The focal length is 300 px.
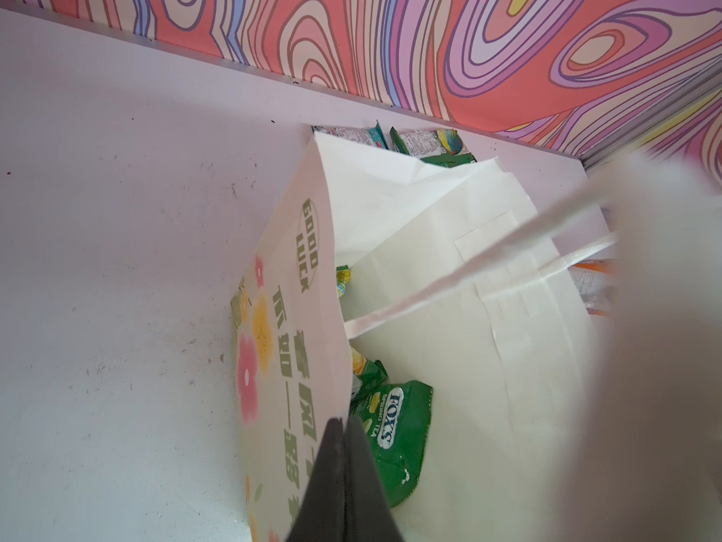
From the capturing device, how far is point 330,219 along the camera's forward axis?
0.10 meters

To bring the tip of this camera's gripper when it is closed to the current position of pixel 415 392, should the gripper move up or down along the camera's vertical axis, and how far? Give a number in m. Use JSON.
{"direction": "down", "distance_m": 0.047}

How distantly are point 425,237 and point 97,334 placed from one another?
31.9cm

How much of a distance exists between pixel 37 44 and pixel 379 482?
1.907ft

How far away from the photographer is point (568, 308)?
0.674 feet

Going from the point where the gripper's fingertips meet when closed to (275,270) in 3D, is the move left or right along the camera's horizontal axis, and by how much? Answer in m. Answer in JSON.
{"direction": "left", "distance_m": 0.034}

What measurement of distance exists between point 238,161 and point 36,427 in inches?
13.08

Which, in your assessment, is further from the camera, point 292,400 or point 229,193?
point 229,193

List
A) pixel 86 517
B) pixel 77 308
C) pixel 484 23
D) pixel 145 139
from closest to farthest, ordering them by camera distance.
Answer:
pixel 86 517 → pixel 77 308 → pixel 145 139 → pixel 484 23

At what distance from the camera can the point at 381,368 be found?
0.980ft

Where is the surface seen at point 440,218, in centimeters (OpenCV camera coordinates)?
(5.2, -3.3, 20.7)

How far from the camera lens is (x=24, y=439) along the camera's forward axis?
232mm

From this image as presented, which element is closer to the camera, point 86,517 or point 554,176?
point 86,517

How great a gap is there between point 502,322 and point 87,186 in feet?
1.42

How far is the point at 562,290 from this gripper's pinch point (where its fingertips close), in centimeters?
18.1

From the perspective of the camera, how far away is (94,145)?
1.084ft

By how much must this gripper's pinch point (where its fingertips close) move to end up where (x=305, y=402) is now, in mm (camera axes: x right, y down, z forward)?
(-13, -3, 17)

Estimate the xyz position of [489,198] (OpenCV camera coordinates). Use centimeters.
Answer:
(7.9, -4.2, 19.6)

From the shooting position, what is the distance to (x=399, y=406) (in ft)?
0.86

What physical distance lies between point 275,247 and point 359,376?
18.6cm

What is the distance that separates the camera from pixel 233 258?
355mm

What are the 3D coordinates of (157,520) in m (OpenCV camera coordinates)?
(-0.179, 0.205, 0.253)

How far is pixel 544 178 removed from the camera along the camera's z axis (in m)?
0.71

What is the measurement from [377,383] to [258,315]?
0.537ft

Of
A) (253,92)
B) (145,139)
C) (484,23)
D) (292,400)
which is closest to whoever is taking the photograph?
(292,400)

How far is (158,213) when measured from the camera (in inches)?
13.21

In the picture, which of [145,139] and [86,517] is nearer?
[86,517]
